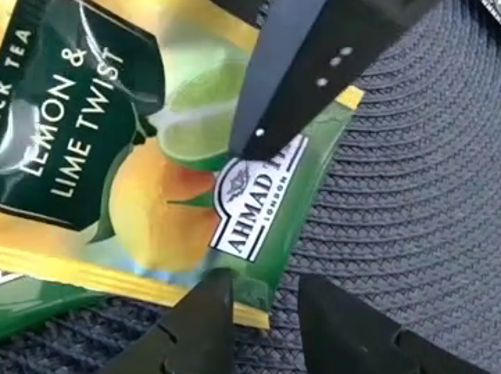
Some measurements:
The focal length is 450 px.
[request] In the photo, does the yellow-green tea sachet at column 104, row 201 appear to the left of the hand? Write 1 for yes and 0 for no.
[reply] 1
